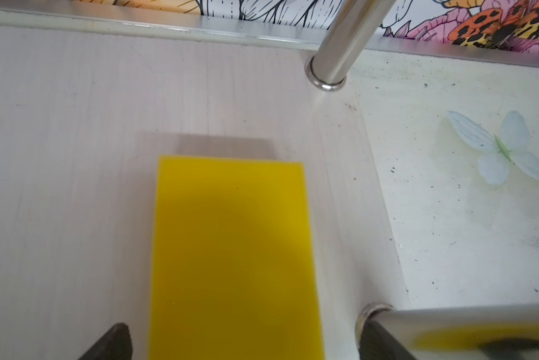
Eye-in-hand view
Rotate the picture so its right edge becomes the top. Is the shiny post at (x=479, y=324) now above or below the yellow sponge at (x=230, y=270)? above
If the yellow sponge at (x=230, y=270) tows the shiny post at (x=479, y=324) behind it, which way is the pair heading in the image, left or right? left
